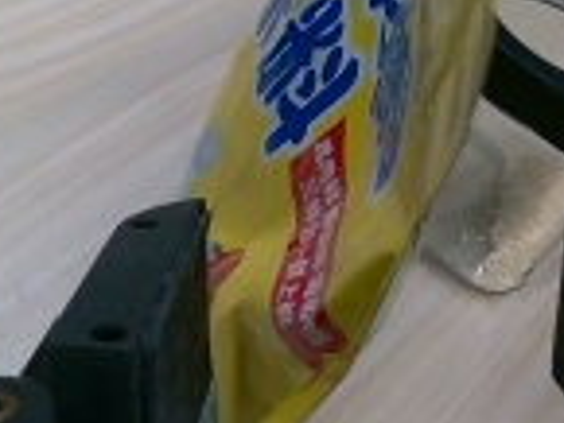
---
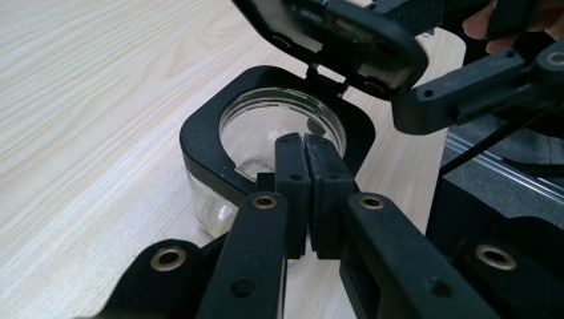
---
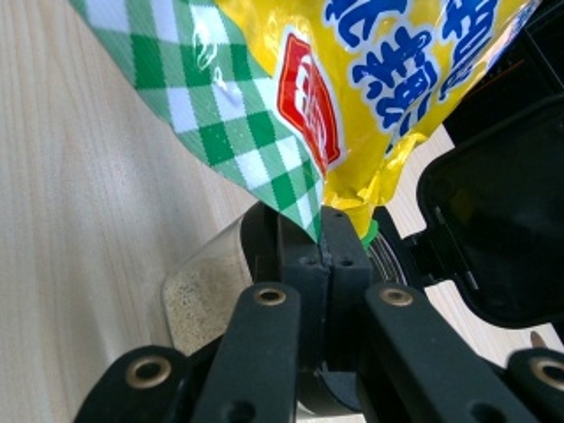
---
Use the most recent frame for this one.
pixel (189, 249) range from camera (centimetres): 19.1
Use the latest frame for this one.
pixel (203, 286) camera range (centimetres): 14.6
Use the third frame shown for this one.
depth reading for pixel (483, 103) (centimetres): 184.7
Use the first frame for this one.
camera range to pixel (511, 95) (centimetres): 22.3
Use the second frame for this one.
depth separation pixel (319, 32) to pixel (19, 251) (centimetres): 4.8
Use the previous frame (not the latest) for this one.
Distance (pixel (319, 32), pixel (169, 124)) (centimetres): 15.6
